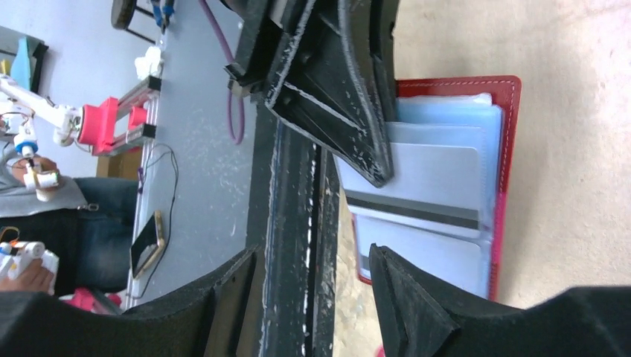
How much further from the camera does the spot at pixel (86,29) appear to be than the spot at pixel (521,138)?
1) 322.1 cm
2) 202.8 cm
2
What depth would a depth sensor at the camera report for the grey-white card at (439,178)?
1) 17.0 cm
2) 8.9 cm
1
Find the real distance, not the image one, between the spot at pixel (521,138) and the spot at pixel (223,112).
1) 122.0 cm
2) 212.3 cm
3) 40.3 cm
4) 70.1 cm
3
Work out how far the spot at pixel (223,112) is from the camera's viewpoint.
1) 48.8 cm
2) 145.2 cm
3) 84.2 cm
1
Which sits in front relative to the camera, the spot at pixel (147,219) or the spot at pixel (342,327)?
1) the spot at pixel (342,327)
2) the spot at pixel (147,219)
1
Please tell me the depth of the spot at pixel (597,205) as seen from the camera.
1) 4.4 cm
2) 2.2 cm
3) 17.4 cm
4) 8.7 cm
3
